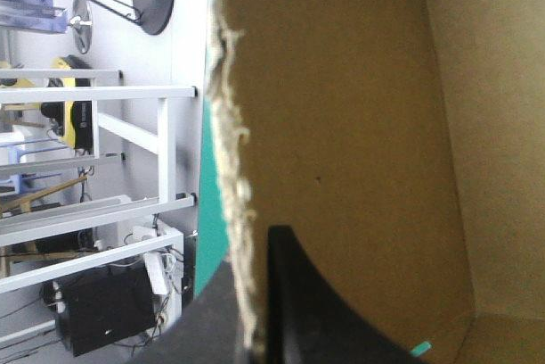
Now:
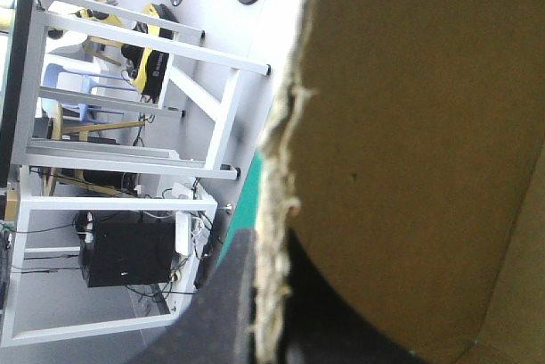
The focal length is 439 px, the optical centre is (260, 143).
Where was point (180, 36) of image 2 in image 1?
[97, 81]
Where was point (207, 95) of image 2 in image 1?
[141, 131]
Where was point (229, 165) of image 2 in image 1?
[183, 193]
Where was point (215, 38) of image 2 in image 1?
[133, 74]
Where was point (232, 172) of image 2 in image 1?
[189, 199]
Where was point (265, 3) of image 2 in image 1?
[173, 29]
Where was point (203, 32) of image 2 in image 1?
[120, 71]
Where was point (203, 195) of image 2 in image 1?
[166, 230]
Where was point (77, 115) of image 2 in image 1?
[13, 189]
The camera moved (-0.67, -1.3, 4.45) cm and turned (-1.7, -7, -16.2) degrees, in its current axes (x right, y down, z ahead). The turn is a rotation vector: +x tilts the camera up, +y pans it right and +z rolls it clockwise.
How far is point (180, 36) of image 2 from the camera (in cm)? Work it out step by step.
In image 1: (97, 81)
Lens distortion: small
Corrected for the turn = (97, 81) rotated by (1.7, 7, 16.2) degrees = (179, 36)
Shift in x = 179 - 180 = -1 px, too small to triangulate
Depth by eye ≈ 353.0 cm
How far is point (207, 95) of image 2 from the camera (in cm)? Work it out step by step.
In image 1: (141, 131)
Lens distortion: small
Corrected for the turn = (141, 131) rotated by (1.7, 7, 16.2) degrees = (206, 94)
Shift in x = 206 - 207 = -1 px, too small to triangulate
Depth by eye ≈ 305.5 cm
